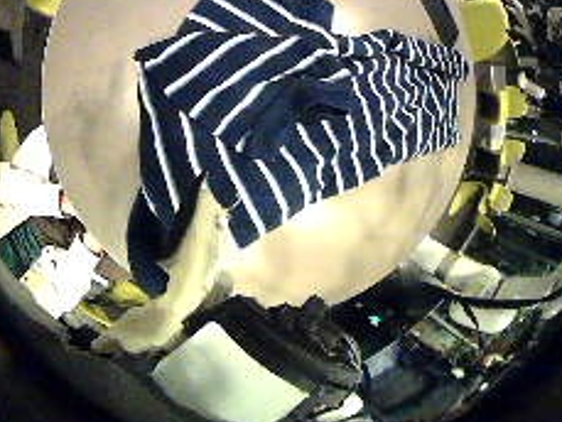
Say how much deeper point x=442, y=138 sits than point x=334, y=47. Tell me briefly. Measured from the camera, point x=442, y=138 sits behind point x=334, y=47 by 162 mm.
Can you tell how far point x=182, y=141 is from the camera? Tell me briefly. From where the picture was taken, point x=182, y=141 is about 136 mm away.
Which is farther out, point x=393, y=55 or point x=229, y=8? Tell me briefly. Of point x=393, y=55 and point x=229, y=8, the more distant from the viewpoint is point x=393, y=55.
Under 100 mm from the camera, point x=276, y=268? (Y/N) N
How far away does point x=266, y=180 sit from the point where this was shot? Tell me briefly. Relative to the camera, point x=266, y=180 sits at a depth of 172 mm.
